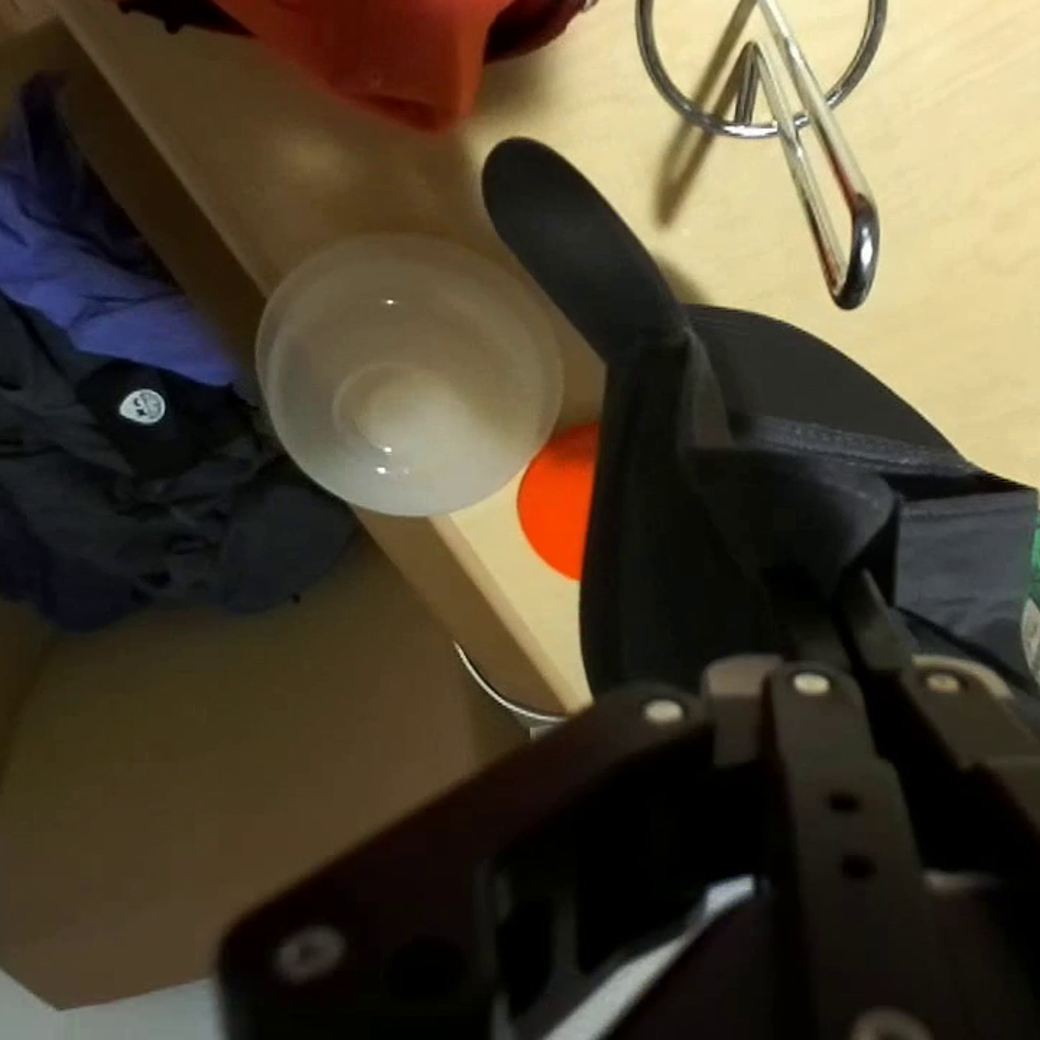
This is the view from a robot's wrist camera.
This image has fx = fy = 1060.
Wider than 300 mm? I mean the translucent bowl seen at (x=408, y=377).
no

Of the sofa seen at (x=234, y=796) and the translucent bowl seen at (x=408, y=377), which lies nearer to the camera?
the translucent bowl

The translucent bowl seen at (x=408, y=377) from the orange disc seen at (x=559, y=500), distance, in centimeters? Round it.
14 cm

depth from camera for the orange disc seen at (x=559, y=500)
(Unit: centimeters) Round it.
74 cm

